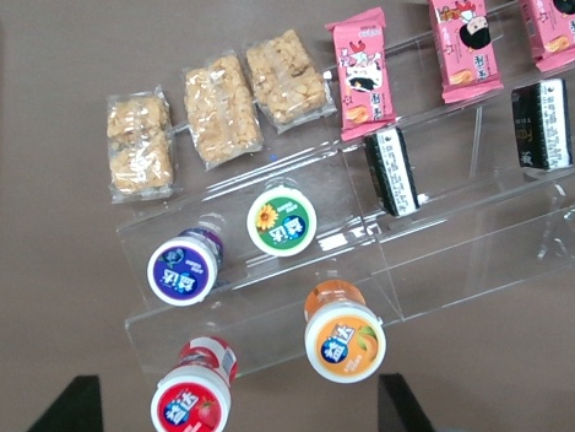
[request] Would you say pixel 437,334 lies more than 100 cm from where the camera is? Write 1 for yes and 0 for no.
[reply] 0
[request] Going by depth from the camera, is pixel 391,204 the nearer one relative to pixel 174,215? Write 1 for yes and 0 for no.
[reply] 1
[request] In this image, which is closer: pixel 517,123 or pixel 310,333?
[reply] Pixel 310,333
